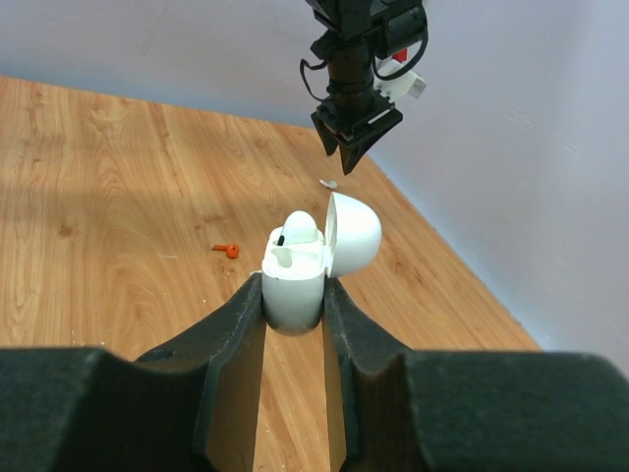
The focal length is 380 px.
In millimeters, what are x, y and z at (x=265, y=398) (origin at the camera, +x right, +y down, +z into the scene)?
(-41, 149, 343)

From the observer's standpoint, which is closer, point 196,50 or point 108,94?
point 108,94

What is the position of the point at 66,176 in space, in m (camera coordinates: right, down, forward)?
(-0.297, -0.069, 0.459)

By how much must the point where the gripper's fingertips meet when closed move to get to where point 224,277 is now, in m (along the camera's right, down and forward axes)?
(-0.092, 0.031, 0.284)

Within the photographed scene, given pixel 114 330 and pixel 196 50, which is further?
pixel 196 50

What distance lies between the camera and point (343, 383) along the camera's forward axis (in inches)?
2.51

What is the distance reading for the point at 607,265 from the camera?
524 mm

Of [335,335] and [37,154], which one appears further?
[37,154]

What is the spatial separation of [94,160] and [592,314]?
720 millimetres

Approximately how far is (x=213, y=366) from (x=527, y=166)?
2.198 ft

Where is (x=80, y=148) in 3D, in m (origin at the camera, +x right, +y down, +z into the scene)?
(-0.310, -0.113, 0.507)

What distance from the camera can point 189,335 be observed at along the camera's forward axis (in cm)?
8.7

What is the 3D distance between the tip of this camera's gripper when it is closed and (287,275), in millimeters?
32

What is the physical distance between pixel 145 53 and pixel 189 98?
0.356 ft

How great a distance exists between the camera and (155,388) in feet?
0.149

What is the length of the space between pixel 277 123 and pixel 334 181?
0.692 ft

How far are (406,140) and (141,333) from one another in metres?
0.667

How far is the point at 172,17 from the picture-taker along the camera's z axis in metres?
0.636

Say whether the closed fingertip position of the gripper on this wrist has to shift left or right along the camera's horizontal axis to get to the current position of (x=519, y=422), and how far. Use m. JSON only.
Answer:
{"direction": "right", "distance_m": 0.023}

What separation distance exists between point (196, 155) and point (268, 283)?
0.530 metres

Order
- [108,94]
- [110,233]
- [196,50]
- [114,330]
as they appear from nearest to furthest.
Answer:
1. [114,330]
2. [110,233]
3. [108,94]
4. [196,50]

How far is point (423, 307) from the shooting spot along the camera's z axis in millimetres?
532

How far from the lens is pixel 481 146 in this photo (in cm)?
68.0

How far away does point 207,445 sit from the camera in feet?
0.215

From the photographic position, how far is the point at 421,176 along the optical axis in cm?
79.1

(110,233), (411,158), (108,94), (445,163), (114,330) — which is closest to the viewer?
(114,330)

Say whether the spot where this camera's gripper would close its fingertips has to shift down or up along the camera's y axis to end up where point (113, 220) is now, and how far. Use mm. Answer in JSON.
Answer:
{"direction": "up", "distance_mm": 34}
